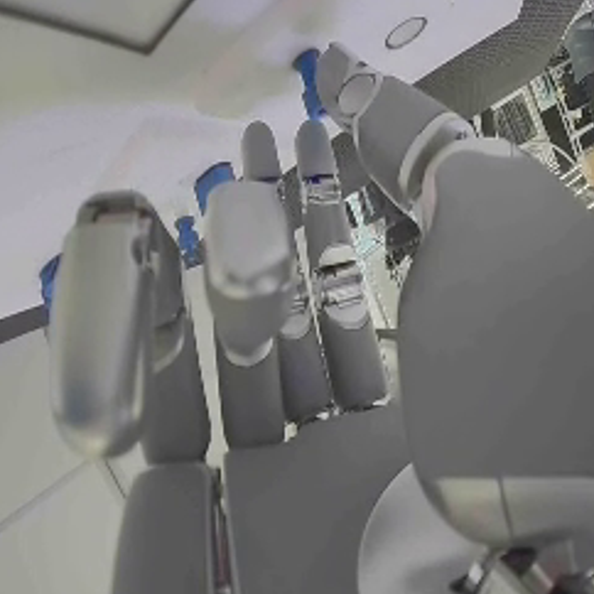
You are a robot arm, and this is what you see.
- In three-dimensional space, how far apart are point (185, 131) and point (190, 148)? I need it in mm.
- Roughly 15 millimeters.
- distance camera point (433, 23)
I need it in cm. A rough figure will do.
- 13 centimeters, roughly.
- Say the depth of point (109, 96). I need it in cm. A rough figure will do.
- 9 centimeters.
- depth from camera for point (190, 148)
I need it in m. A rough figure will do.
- The depth is 0.15 meters.
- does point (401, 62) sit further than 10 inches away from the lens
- no
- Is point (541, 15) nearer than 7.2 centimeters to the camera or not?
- no
